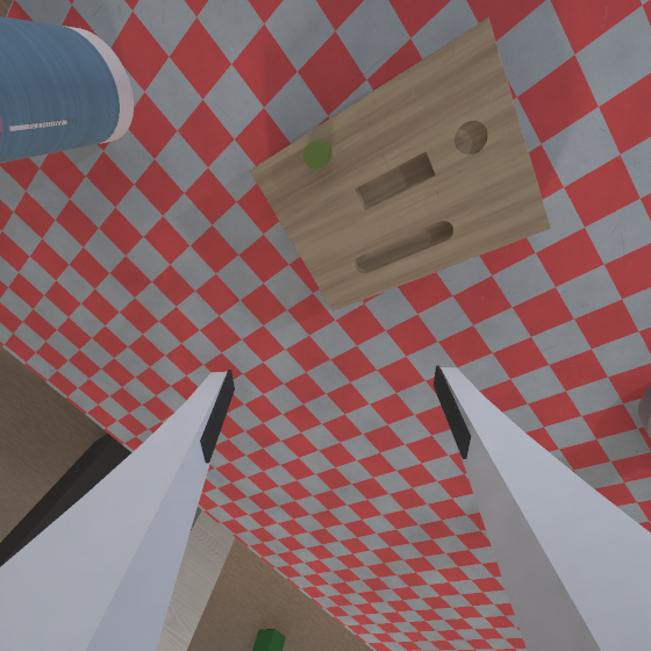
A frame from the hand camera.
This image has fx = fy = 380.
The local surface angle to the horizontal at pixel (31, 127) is 90°.
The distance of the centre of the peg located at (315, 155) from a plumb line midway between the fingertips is 5.0 cm.
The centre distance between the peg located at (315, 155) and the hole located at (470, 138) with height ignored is 8.3 cm.
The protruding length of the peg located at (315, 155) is 1.0 cm.
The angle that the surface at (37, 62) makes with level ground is 90°.
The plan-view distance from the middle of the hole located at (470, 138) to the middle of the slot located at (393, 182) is 4.5 cm.
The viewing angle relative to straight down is 35°.
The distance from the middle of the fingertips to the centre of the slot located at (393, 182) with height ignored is 0.8 cm.
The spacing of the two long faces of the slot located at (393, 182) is 1.4 cm.
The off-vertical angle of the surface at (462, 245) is 90°.
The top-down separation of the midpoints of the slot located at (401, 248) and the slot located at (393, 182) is 4.1 cm.
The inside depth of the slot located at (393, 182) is 0.7 cm.
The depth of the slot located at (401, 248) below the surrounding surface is 0.6 cm.
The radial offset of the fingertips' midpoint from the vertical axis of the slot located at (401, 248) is 3.4 cm.
